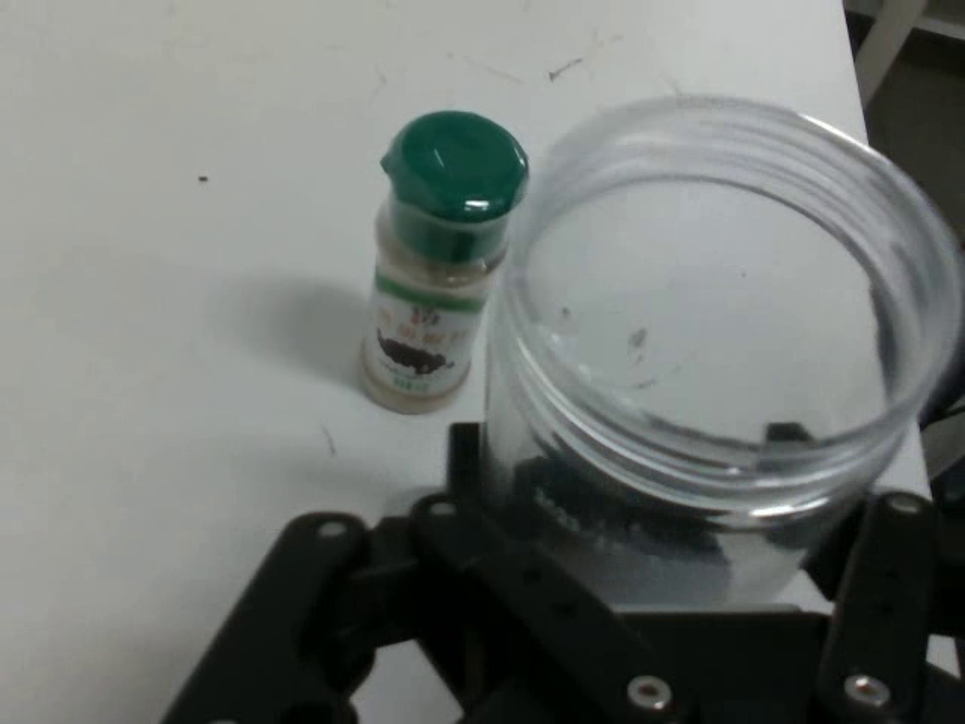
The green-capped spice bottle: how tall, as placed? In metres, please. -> About 0.103 m
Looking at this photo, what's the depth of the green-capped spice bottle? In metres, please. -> About 0.229 m
